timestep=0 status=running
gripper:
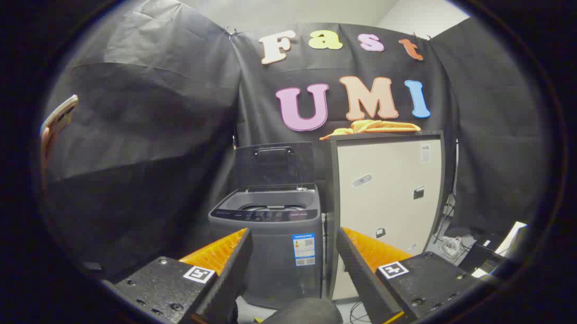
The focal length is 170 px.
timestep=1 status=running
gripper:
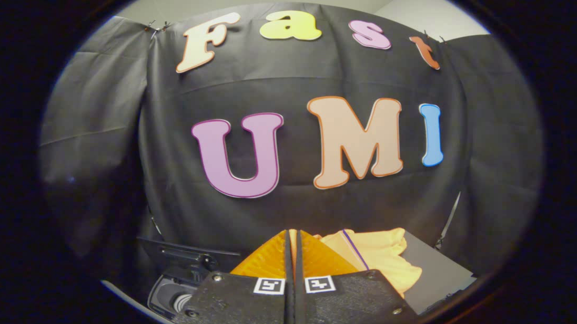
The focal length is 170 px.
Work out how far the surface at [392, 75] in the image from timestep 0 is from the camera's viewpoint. Somewhere near 0.794 m.
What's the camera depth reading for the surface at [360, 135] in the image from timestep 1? About 0.483 m from the camera.
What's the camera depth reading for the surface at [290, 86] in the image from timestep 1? 0.465 m from the camera.
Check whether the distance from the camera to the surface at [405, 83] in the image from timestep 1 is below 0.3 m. nope
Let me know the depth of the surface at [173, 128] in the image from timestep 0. About 0.499 m from the camera.
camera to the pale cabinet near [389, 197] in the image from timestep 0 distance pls I'd say 0.390 m.
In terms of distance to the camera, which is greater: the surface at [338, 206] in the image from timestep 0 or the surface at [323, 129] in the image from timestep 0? Farther: the surface at [323, 129] in the image from timestep 0
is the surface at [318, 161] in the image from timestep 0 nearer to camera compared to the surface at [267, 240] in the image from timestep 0 nope
